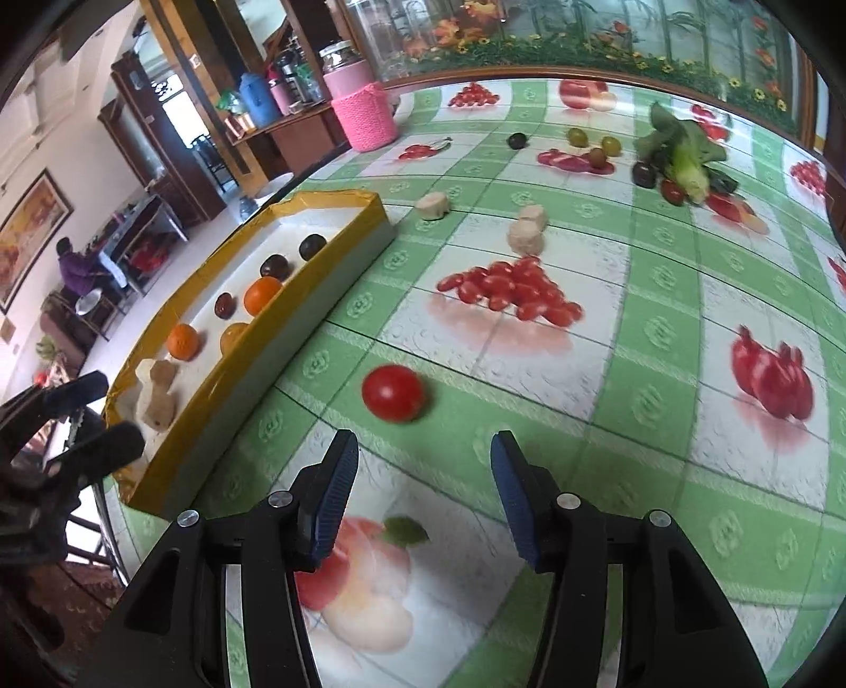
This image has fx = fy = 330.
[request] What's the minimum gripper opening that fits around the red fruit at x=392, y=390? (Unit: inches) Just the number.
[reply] 1.2
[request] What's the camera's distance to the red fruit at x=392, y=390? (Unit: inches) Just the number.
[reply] 6.0
